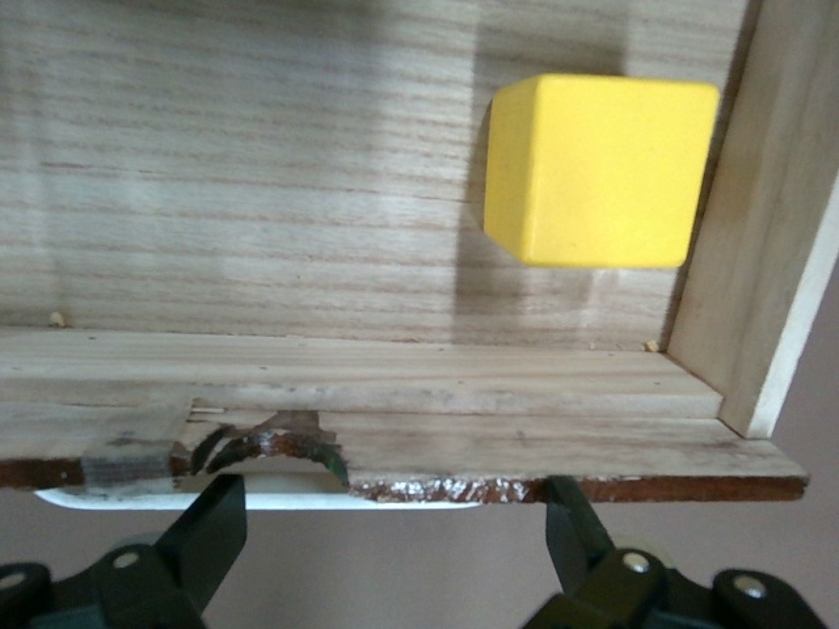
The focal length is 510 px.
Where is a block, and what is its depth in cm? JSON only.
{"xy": [597, 171], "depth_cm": 13.3}
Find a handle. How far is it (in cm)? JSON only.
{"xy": [262, 501], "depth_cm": 14.7}
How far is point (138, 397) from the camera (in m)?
0.143
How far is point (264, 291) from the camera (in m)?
0.178
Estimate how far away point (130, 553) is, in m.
0.110
